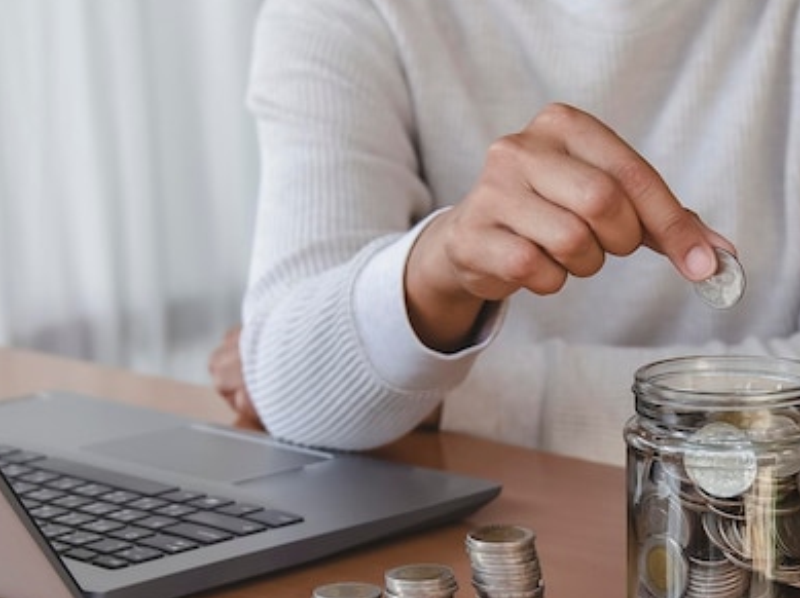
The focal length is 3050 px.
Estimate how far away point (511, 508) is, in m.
1.13
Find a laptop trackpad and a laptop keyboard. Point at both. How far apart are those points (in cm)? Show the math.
Laptop trackpad: pixel (208, 453), depth ≈ 119.3 cm
Laptop keyboard: pixel (124, 510), depth ≈ 108.5 cm
Offset across the image ≈ 2.6 cm
Depth offset = 119.3 - 108.5 = 10.8 cm
Straight-line distance = √(offset across the image² + depth offset²) = √(2.6² + 10.8²) = 11.1 cm
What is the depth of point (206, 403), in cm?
132.4
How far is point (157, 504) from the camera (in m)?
1.09
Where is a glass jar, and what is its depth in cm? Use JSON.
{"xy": [731, 504], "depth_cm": 94.3}
